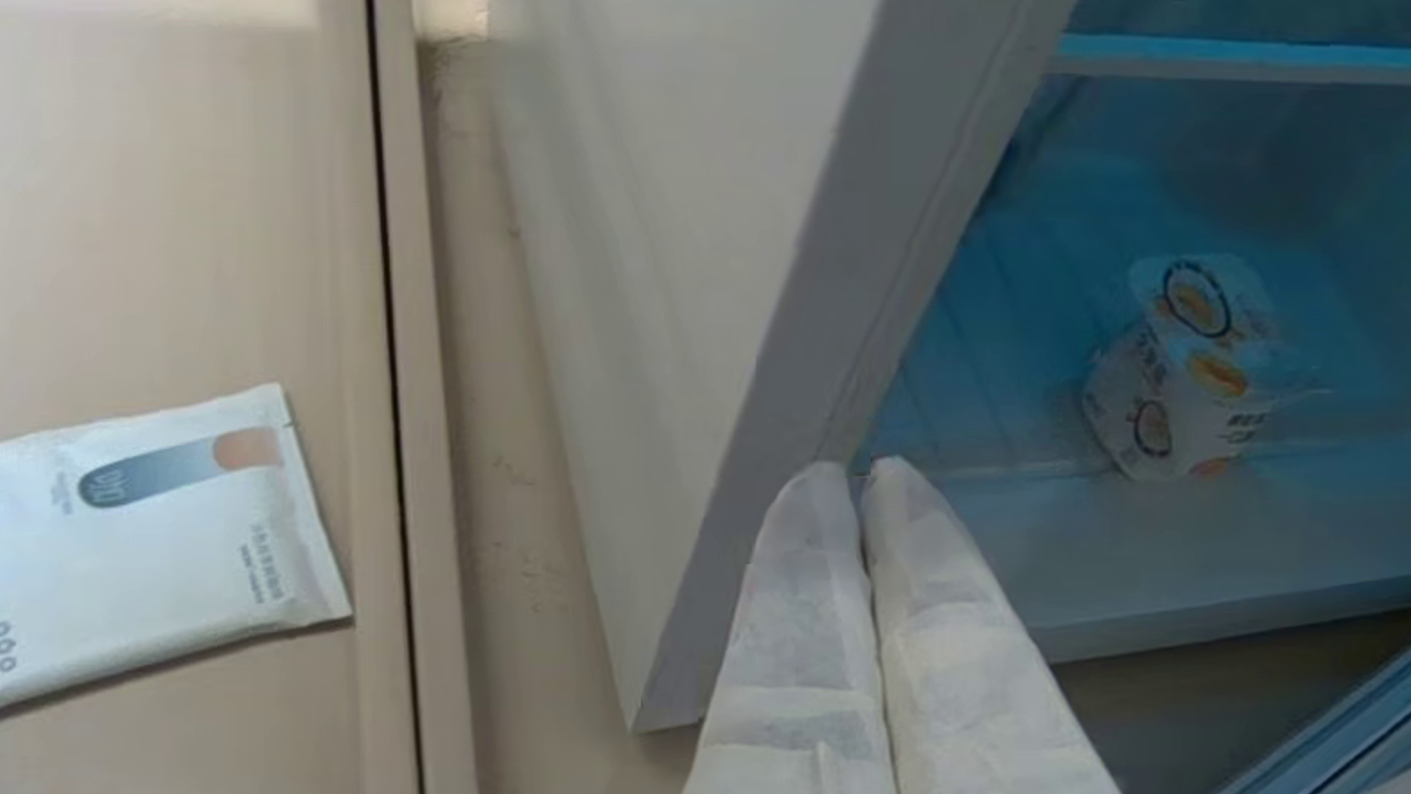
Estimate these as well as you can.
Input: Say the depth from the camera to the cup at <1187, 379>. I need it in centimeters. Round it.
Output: ~39 centimeters.
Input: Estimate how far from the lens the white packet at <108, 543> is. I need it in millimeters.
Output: ~387 millimeters.
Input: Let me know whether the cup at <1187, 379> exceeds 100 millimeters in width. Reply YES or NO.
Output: NO.
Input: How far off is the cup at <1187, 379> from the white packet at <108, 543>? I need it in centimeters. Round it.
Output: ~36 centimeters.
